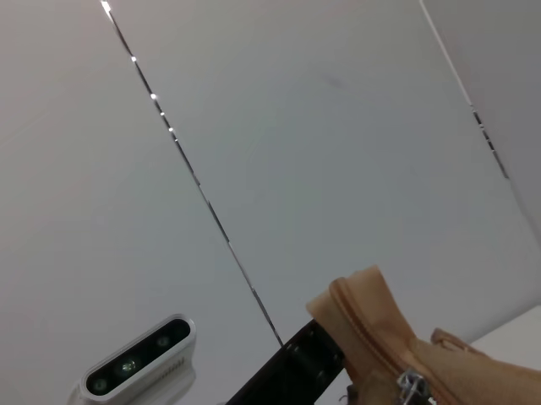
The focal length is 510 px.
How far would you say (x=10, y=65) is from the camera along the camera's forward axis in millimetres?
674

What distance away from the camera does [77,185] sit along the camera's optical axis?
2.262ft

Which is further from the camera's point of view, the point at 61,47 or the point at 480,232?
the point at 480,232

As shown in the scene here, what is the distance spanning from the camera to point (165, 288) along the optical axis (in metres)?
0.707

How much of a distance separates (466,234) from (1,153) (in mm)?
656

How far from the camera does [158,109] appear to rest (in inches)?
27.60

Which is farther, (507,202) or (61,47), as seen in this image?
(507,202)

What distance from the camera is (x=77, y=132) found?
0.687 m

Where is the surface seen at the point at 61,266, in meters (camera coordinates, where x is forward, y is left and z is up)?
(0.689, 0.287, -0.084)

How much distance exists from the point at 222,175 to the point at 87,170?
18.0 cm

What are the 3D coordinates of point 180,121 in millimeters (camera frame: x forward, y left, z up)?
(706, 132, 114)

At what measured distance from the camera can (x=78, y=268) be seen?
2.270 feet

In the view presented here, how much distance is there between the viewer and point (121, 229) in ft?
2.291

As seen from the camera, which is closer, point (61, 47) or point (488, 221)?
point (61, 47)

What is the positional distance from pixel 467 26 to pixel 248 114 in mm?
325

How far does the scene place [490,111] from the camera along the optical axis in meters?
0.744

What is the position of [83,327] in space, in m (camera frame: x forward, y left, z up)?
(0.694, 0.259, -0.167)

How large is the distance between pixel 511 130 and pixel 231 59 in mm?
408

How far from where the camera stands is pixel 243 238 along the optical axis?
721 millimetres

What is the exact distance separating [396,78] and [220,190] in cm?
30.2

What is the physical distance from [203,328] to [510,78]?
54.3cm
